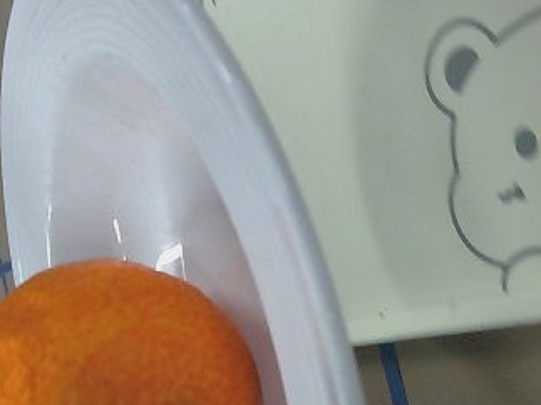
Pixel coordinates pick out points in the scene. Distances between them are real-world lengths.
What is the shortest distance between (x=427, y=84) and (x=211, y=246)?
5.23 inches

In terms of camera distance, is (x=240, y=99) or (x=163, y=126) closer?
(x=240, y=99)

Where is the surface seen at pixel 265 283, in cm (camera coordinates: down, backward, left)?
(1.4, -12.9, 0.1)

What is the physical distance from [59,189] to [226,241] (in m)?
0.068

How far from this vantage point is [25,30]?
211 mm

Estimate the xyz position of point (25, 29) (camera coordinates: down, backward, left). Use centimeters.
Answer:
(-4.7, -21.1, 6.6)

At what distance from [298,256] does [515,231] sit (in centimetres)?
18.6

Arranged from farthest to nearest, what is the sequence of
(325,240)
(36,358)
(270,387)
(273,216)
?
1. (325,240)
2. (270,387)
3. (36,358)
4. (273,216)

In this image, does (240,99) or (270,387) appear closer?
(240,99)

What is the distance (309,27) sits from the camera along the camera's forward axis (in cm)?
35.2

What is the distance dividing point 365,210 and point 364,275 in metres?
0.030

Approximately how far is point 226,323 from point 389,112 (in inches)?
5.94

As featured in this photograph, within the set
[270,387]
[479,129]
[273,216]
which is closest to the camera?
[273,216]

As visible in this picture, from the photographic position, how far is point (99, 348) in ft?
0.568

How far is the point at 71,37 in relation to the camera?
195 mm

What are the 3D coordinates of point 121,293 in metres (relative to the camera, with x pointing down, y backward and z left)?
(0.022, -0.187, 0.036)

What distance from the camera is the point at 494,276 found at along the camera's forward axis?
291mm

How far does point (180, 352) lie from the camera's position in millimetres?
181

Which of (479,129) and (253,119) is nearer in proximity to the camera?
(253,119)

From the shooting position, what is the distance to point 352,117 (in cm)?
33.7

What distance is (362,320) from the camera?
1.149ft

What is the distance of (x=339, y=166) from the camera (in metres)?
0.348

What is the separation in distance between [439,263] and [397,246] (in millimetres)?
22
